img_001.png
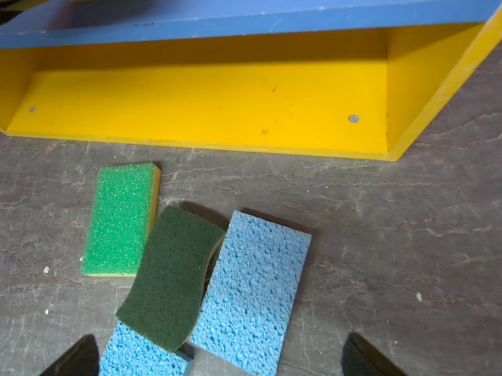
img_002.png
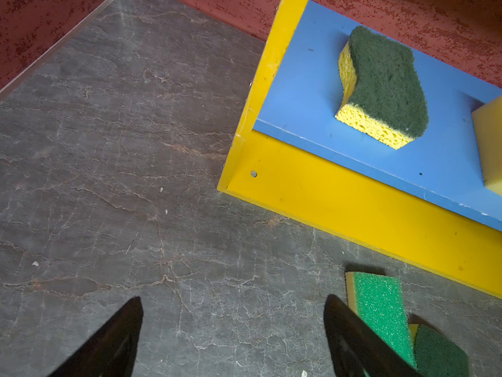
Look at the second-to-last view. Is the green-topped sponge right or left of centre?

left

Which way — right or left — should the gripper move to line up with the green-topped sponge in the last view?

right

